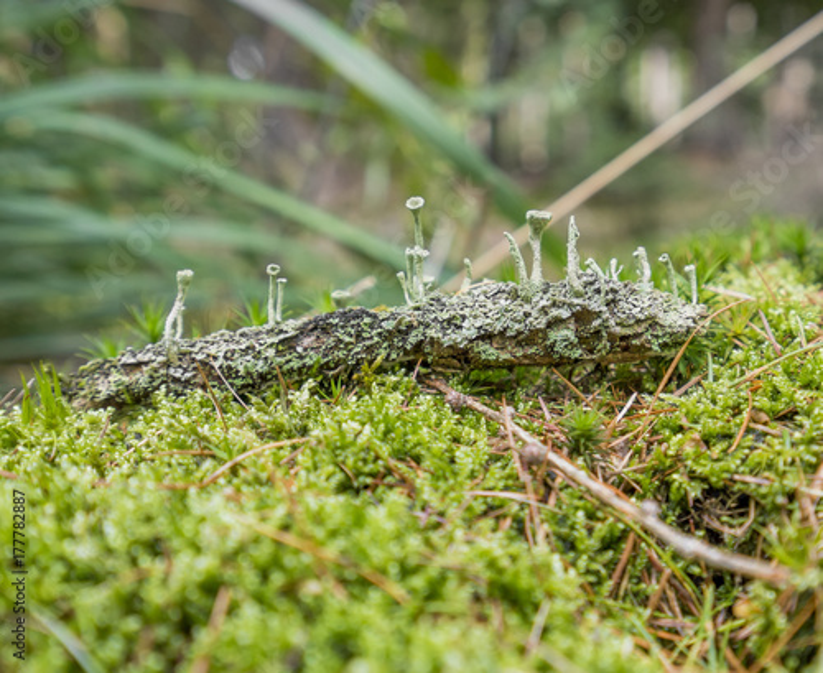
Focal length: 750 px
Q1. What size is the cup lichen stalk at 176,313 along its longest edge?
a. 4.6 cm b. 1.0 cm c. 0.5 cm d. 2.2 cm
A1. d

Q2. need width of the brown twig at 634,510
A2. 0.4 cm

Q3. What is the longest measurement of the brown twig at 634,510?
a. 66.0 cm b. 7.5 cm c. 31.9 cm d. 15.4 cm
A3. b

Q4. Determine the physical width of the cup lichen stalk at 176,313.
A4. 0.3 cm

Q5. I want the one farther from the camera, the brown twig at 634,510 or the cup lichen stalk at 176,313.
a. the brown twig b. the cup lichen stalk
A5. b

Q6. I'm curious how long the decaying wood log at 412,341 is.
a. 15.1 cm b. 8.2 cm c. 4.5 cm
A6. a

